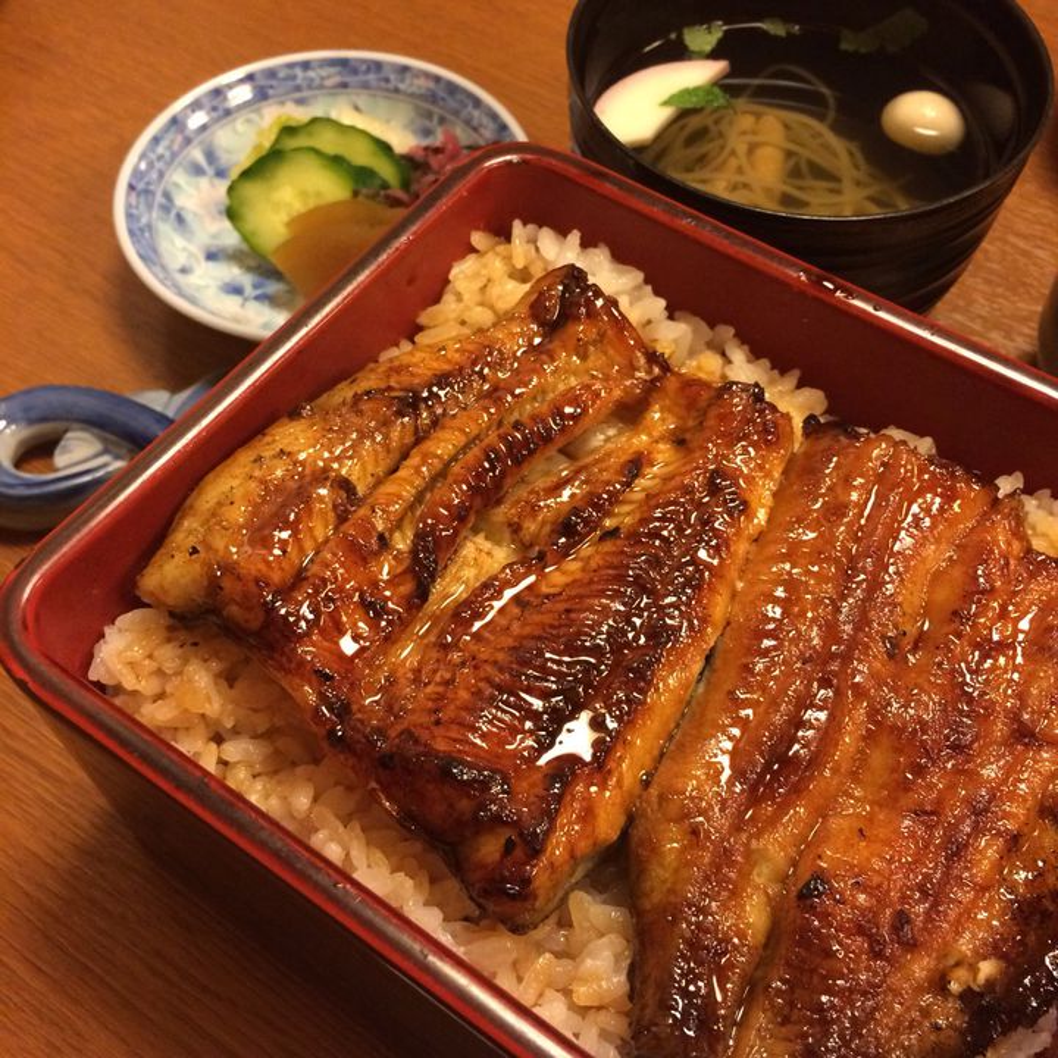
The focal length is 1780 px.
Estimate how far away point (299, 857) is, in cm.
33.8
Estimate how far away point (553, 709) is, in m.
0.352
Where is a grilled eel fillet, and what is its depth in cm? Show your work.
Location: (492, 578)
Endpoints: (347, 758), (664, 366)
Apparent size = √((664 − 347)² + (758 − 366)²) = 504 px
Actual size ≈ 10.5 cm
Depth = focal length × actual size ÷ apparent size = 1780 × 10.5 ÷ 504 = 37.1 cm
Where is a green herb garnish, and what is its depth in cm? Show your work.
Location: (885, 34)
Endpoints: (839, 47), (927, 22)
Apparent size = √((927 − 839)² + (47 − 22)²) = 91 px
Actual size ≈ 2.5 cm
Depth = focal length × actual size ÷ apparent size = 1780 × 2.5 ÷ 91 = 48.9 cm
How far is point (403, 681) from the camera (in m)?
0.360
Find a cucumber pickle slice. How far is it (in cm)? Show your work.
Location: (291, 191)
Endpoints: (228, 216), (372, 168)
Apparent size = √((372 − 228)² + (216 − 168)²) = 152 px
Actual size ≈ 4.2 cm
Depth = focal length × actual size ÷ apparent size = 1780 × 4.2 ÷ 152 = 49.2 cm
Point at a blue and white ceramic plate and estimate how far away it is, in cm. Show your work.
Location: (231, 128)
Endpoints: (125, 254), (437, 66)
Apparent size = √((437 − 125)² + (254 − 66)²) = 364 px
Actual size ≈ 10.6 cm
Depth = focal length × actual size ÷ apparent size = 1780 × 10.6 ÷ 364 = 51.8 cm
